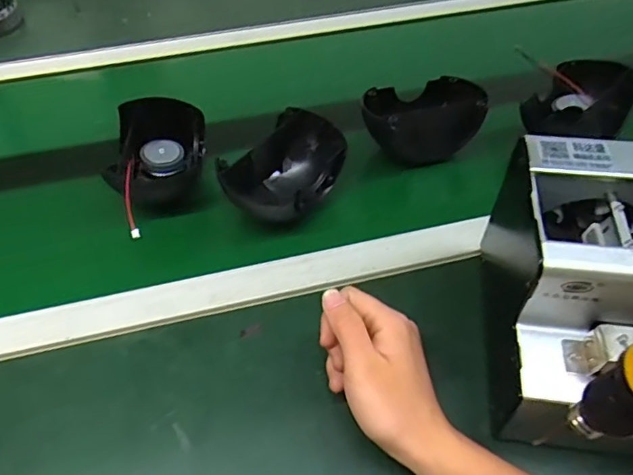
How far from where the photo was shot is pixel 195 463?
39.4 centimetres

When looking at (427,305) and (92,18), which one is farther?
(92,18)

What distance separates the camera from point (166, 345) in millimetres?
449

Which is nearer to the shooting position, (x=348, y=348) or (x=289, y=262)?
(x=348, y=348)

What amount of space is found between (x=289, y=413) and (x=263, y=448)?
0.032 m

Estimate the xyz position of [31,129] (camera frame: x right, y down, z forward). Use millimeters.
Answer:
(-569, -215, 1068)

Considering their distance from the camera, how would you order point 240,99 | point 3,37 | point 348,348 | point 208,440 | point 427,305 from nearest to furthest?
1. point 348,348
2. point 208,440
3. point 427,305
4. point 3,37
5. point 240,99

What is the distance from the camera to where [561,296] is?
13.75 inches

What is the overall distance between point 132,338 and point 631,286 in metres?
0.377

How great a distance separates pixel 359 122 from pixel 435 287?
8.44 inches

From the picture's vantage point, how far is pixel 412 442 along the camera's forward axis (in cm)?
34.5

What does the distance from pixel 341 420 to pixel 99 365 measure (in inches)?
7.94

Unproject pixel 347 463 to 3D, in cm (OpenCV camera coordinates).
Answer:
(2.3, 16.4, 38.9)

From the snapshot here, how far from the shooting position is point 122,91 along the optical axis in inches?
42.75

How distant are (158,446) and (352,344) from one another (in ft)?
0.557

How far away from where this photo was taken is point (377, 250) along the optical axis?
0.520 meters

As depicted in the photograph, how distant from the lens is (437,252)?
1.711 ft

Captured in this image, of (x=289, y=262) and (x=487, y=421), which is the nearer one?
(x=487, y=421)

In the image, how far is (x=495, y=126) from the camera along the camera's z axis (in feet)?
1.964

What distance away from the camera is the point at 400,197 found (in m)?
0.638

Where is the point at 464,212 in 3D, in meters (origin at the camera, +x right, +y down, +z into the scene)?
(0.177, -0.030, 0.640)

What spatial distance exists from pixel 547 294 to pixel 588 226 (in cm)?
9.4

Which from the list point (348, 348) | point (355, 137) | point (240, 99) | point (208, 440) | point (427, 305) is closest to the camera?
point (348, 348)
